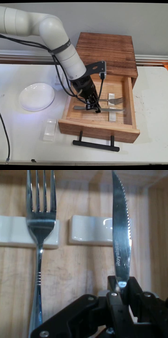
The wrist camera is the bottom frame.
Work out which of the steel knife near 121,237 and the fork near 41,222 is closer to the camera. The steel knife, I think.
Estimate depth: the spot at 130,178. Close to 27.2 cm.
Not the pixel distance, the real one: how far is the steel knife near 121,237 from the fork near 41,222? Around 10.0 cm, point to point.
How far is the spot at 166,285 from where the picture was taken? Estimated at 26.4 cm.
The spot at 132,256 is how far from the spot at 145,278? About 3.2 cm apart.
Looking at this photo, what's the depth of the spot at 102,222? Roughly 25.7 cm.
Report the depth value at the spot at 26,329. Maybe 23.6 cm.
